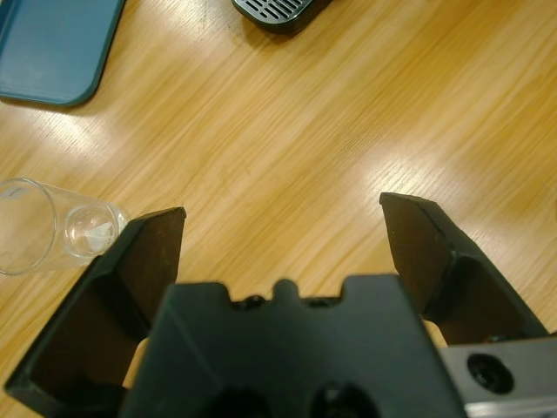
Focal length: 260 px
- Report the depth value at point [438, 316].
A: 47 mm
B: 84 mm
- B
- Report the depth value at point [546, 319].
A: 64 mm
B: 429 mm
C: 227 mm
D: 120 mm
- C
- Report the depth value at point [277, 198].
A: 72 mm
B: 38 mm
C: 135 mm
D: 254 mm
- D
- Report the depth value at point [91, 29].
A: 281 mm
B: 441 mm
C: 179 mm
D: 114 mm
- A
